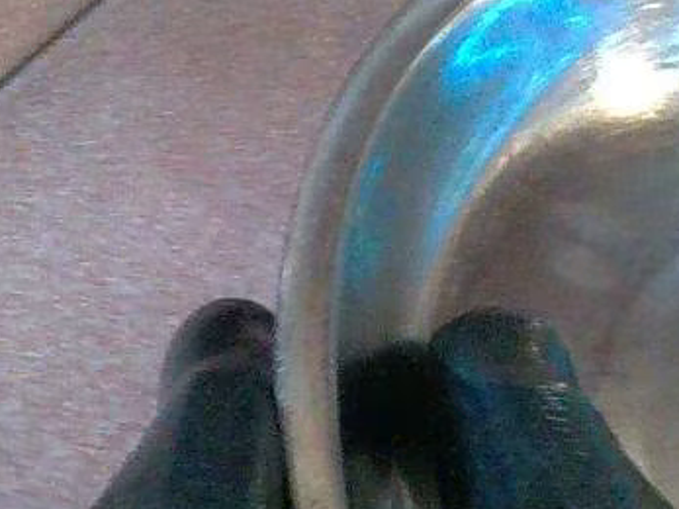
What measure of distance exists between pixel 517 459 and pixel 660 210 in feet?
0.269

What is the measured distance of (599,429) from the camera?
71 millimetres

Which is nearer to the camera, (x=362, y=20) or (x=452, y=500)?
(x=452, y=500)

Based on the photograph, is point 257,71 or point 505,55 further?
point 257,71

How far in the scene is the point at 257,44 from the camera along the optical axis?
0.154 metres

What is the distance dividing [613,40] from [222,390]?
9.2 centimetres

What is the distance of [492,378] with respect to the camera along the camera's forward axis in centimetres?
7.6

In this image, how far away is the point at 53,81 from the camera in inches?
5.23

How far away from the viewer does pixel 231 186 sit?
0.128 m

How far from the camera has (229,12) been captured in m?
0.157

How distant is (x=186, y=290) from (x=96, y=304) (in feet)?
0.043

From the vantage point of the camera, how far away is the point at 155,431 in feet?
0.237

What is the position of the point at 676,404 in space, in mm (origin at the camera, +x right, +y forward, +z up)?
(49, 116, -22)

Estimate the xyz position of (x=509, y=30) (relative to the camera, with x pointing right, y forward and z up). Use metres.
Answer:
(0.024, 0.116, 0.032)

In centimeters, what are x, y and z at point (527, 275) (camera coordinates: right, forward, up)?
(2.9, 12.2, -0.3)

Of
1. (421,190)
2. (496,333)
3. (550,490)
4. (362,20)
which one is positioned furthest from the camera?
(362,20)

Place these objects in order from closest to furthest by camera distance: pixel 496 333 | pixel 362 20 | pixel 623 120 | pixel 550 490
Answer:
1. pixel 550 490
2. pixel 496 333
3. pixel 623 120
4. pixel 362 20

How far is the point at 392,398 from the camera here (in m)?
0.097

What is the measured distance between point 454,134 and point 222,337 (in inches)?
1.97

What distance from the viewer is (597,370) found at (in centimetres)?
11.8

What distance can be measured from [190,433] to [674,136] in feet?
0.346

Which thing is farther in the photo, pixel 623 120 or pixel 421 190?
pixel 623 120
